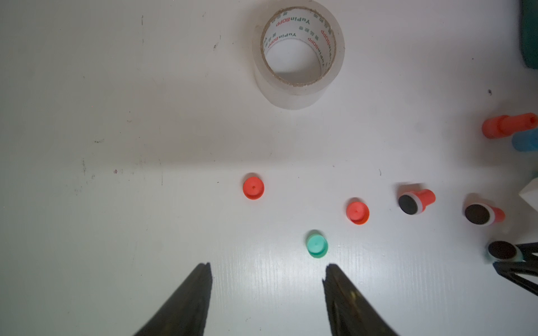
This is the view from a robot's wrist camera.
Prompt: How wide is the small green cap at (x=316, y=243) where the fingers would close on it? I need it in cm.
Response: I'd put it at 2.5cm.

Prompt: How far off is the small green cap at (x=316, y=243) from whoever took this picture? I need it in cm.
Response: The camera is 23.4cm from the small green cap at (x=316, y=243).

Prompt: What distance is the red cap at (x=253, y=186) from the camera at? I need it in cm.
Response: 23.3cm from the camera.

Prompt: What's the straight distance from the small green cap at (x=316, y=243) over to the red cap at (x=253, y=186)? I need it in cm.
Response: Close to 10.4cm.

